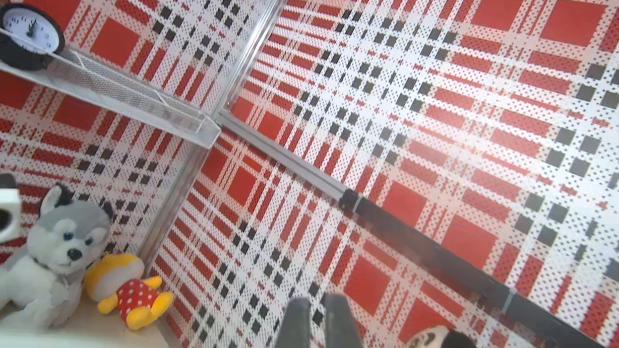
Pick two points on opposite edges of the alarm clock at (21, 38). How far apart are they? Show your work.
Actual size ≈ 9.5 cm
Opposite edges: (3, 62), (43, 11)
Size in the image = √((43 − 3)² + (62 − 11)²) = 65 px
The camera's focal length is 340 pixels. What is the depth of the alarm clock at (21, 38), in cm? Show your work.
Distance from the camera = focal length × actual size / size in the image = 340 × 9.5 / 65 = 49.7 cm
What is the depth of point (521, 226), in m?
0.50
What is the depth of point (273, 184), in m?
0.77
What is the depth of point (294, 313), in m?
0.09
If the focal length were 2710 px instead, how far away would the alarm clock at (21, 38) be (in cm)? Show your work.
Distance from the camera = focal length × actual size / size in the image = 2710 × 9.5 / 65 = 396.1 cm
